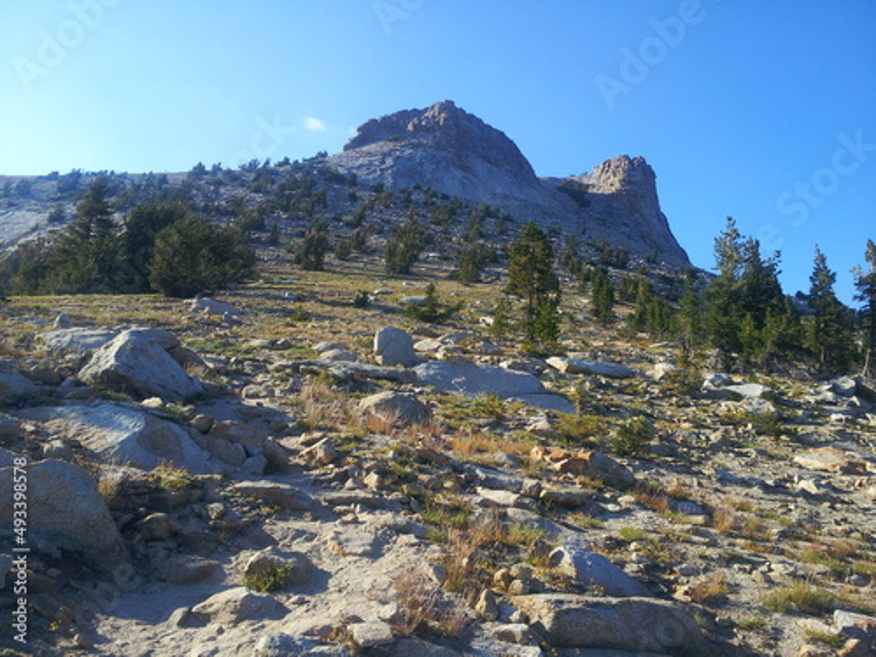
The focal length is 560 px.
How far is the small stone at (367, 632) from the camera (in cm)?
397.1
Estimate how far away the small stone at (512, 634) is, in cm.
435.5
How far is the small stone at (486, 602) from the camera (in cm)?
466.4
